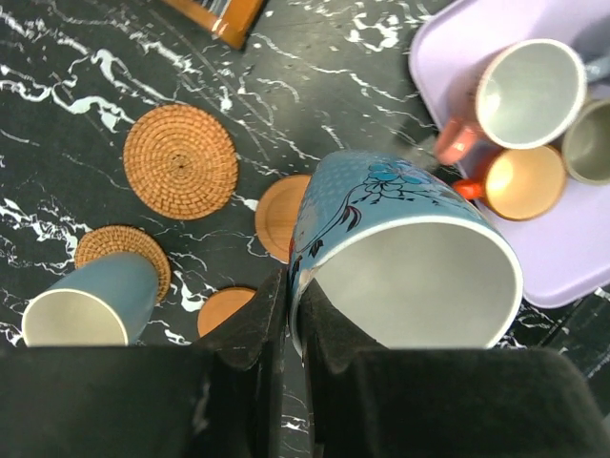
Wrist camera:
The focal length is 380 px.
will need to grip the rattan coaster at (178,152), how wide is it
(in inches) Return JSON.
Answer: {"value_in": 4.2}
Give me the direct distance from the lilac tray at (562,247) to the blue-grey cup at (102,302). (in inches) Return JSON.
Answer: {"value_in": 16.6}
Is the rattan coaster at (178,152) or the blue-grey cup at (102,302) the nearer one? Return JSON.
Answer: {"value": "blue-grey cup"}
